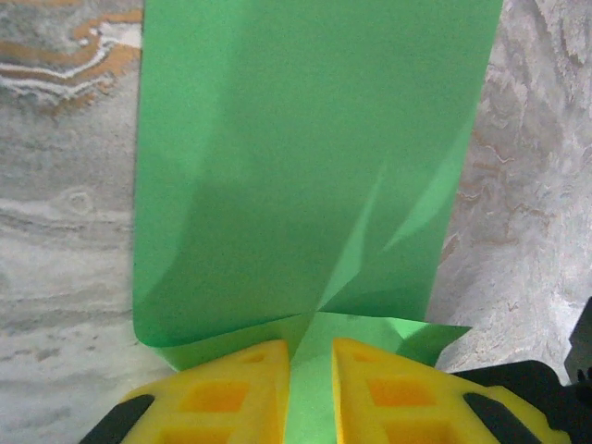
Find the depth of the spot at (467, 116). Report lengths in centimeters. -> Roughly 12.2 centimeters.
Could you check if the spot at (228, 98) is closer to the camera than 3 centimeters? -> No.
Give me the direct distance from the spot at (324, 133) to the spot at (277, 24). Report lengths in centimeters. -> Roughly 2.5 centimeters.
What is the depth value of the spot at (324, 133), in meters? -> Roughly 0.086 meters.
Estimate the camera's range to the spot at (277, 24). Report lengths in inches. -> Roughly 2.8 inches.
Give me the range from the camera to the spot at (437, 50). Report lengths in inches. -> Roughly 4.1 inches.
